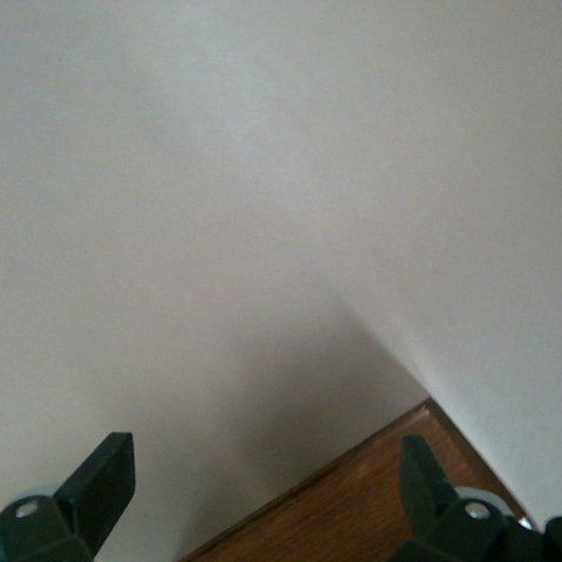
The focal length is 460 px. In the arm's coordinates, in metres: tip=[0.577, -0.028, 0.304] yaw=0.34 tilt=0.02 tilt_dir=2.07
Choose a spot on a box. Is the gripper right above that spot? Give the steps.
Box: at (374, 505)
Where the gripper would land: (287, 324)
Offset right in the image: about 0.073 m
Offset up in the image: about -0.138 m
Image right, in the arm's axes = (cos(yaw), sin(yaw)) = (cos(0.34), sin(0.34)) = (0.943, 0.333)
Image up, in the arm's axes = (-sin(yaw), cos(yaw)) = (-0.333, 0.943)
Move = offset right * image right + offset up * image up = 0.073 * (0.943, 0.333) + (-0.138) * (-0.333, 0.943) = (0.115, -0.106) m
Goal = tip + move = (0.577, -0.028) + (0.115, -0.106) = (0.692, -0.134) m
Length of the move = sqrt(0.115^2 + (-0.106)^2) = 0.156 m
Lined up (within 0.02 m)? 0.156 >= 0.02, so no
